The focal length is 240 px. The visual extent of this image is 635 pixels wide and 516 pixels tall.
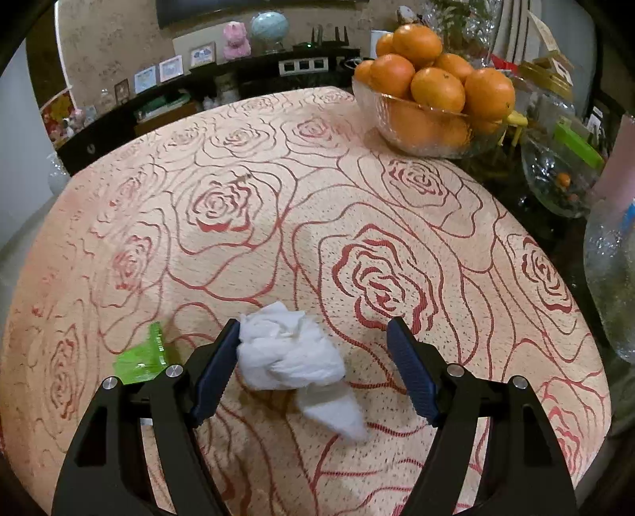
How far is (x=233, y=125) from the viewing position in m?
0.308

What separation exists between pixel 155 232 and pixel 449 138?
0.281 meters

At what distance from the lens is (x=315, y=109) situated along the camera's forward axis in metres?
0.323

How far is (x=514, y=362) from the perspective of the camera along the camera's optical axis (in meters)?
0.099

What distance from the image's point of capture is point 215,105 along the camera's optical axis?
1.084m

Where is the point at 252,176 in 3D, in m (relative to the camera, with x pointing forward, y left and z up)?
(0.214, 0.059, 0.080)

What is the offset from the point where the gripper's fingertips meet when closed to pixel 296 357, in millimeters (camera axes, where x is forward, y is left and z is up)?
(-36, 9, -2)

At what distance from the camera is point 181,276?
0.150 metres

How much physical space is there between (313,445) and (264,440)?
0.075 feet

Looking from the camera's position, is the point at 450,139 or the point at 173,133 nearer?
the point at 450,139

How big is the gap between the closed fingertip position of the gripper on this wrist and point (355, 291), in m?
0.030

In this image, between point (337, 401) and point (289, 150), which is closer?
point (337, 401)

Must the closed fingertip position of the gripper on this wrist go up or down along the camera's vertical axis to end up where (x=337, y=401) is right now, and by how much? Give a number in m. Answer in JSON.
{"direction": "down", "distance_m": 0.022}

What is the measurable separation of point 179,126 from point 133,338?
397 millimetres

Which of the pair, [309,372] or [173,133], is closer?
[309,372]

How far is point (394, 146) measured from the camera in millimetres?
227

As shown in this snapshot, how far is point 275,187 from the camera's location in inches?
7.89

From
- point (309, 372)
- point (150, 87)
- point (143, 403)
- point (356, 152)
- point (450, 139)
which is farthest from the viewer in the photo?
point (150, 87)

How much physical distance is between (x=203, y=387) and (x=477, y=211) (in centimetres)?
22.0

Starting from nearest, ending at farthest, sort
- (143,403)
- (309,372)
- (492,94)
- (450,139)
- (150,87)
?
(143,403) → (309,372) → (492,94) → (450,139) → (150,87)

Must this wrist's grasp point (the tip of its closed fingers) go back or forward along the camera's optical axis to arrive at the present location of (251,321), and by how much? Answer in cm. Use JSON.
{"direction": "back", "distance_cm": 1.9}

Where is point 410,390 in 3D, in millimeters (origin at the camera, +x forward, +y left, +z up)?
(79, -37, -49)

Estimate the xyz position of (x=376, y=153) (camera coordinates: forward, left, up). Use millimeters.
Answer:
(232, -64, 113)

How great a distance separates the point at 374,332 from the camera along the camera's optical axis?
0.122 metres

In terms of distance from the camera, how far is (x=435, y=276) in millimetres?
140

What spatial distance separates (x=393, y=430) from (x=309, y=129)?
309 millimetres

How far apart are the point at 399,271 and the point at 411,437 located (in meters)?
0.096
